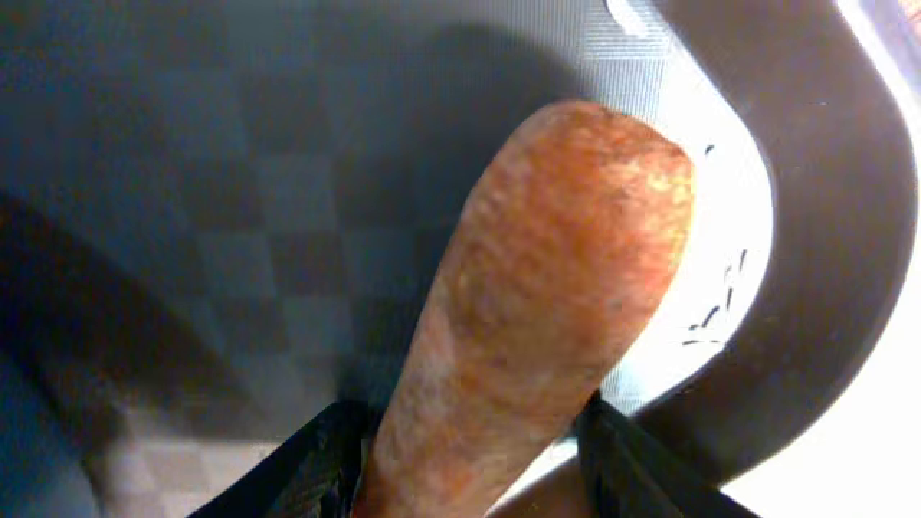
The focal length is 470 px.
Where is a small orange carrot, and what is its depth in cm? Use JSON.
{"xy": [554, 274], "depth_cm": 5.9}
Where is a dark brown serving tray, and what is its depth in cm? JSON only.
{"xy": [828, 216], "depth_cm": 7.0}
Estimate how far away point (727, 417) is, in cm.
8.5
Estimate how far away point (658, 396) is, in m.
0.092
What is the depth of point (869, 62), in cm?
5.6
